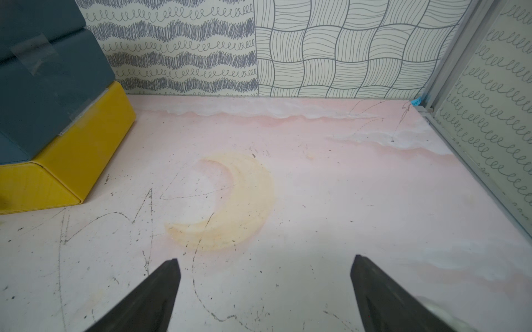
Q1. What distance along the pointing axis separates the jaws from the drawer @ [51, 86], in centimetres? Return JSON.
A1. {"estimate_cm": 16.8}

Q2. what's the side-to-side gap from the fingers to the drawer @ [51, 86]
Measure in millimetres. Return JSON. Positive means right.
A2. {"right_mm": -252}

